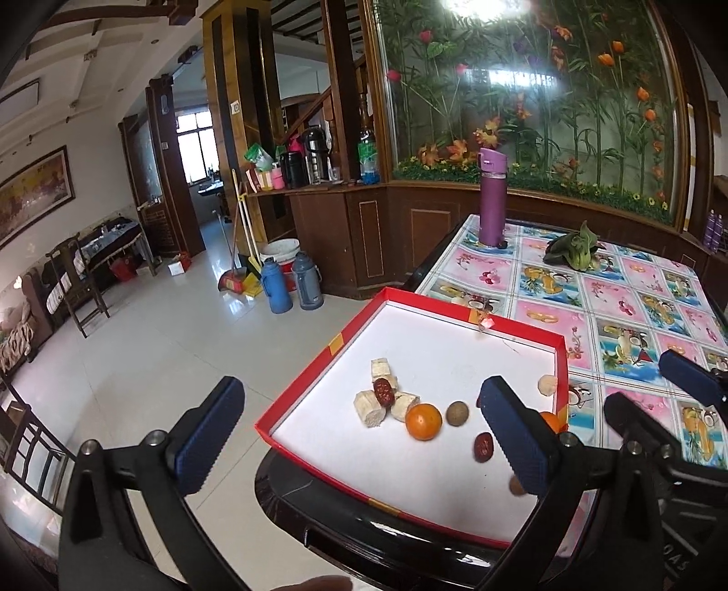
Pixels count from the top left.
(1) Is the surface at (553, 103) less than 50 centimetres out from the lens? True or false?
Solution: false
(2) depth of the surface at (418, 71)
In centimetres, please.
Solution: 109.2 centimetres
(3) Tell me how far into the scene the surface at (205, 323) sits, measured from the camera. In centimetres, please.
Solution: 176.8 centimetres
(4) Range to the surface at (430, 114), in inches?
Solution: 47.8 inches
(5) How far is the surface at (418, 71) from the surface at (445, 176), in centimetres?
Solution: 62.0 centimetres
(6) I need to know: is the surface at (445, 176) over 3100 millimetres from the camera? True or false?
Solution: false
